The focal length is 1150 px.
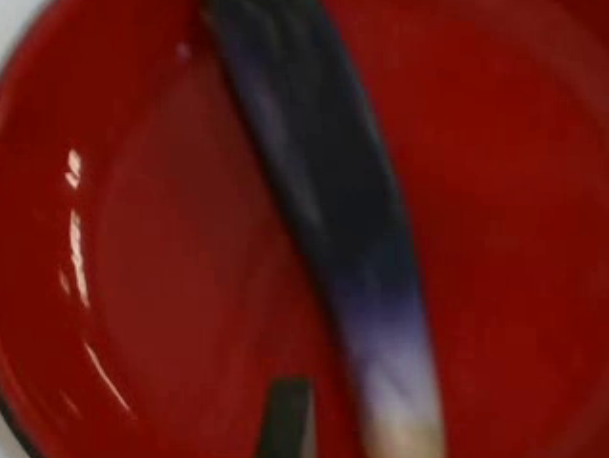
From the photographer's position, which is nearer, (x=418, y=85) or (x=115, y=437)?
(x=115, y=437)

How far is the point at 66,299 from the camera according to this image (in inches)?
14.33

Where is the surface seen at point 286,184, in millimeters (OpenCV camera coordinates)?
(-6, -14, 355)

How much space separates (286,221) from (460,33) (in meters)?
0.097

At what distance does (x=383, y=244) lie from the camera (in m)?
0.342

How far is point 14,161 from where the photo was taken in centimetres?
36.1

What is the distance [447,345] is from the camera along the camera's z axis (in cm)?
35.8

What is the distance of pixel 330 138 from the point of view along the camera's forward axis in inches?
13.98

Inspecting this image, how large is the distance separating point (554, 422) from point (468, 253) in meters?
0.060

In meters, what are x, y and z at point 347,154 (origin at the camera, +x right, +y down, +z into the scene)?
(0.013, -0.023, 0.353)

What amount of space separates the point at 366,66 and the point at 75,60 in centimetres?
9.8

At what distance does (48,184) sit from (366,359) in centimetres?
11.8

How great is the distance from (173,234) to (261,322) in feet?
0.140

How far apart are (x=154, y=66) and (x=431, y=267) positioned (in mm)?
118

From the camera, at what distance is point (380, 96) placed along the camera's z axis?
0.395 meters

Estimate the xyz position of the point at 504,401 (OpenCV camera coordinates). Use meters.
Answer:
(0.060, 0.052, 0.349)

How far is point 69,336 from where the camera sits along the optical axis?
358 mm

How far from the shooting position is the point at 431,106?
0.393 m

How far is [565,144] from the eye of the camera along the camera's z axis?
38.0 cm
